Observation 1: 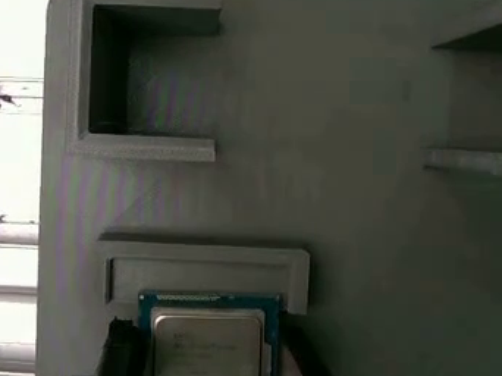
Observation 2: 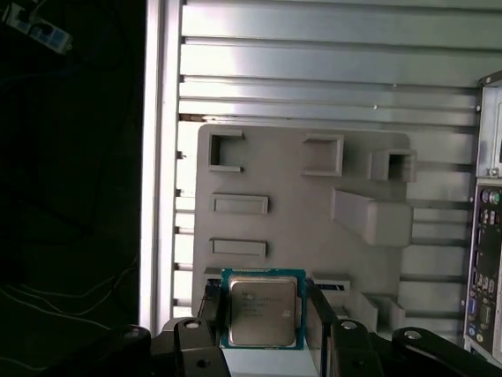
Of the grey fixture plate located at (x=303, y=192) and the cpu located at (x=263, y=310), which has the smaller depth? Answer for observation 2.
The cpu.
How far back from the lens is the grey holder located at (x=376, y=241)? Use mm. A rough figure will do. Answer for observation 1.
173 mm.
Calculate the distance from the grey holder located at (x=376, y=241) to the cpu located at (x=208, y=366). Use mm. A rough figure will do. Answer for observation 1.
60 mm.
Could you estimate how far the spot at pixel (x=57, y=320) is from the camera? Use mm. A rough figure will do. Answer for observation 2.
1262 mm.
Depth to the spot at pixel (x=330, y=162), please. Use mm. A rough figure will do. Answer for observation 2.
348 mm.
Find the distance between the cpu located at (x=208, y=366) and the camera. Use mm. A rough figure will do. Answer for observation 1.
155 mm.
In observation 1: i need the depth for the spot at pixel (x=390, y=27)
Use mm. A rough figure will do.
166 mm.
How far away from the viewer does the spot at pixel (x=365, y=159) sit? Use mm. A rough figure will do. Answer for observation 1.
170 mm.
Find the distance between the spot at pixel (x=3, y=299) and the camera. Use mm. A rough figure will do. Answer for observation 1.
171 mm.
